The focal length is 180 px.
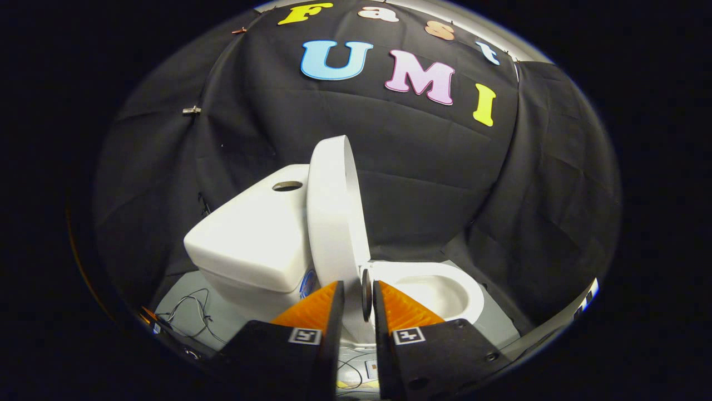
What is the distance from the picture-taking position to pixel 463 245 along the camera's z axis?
1.261 metres

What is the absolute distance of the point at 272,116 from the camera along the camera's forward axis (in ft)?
2.084

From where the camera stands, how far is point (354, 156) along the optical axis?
2.625ft

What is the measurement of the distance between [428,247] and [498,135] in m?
1.038

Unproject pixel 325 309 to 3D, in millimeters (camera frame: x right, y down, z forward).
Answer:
(-23, 75, 99)

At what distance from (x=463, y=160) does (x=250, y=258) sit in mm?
1083

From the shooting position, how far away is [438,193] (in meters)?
0.979

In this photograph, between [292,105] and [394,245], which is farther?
[394,245]

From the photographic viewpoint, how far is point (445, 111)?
0.741 m

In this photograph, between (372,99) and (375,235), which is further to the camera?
(375,235)

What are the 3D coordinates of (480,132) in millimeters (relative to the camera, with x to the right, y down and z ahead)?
(708, -512, 823)

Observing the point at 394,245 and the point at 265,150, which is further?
the point at 394,245

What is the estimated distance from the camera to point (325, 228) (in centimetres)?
14.9

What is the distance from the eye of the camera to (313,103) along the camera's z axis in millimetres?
643

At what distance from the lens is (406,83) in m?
0.658

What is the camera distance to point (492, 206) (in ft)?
3.494

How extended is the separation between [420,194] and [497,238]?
0.724m

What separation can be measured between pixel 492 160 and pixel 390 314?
1.270m

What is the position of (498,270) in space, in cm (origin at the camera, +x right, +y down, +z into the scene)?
(98.5, 51.7, 95.8)

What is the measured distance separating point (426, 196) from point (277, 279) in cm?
96.4

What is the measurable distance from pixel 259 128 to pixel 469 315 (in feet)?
3.787
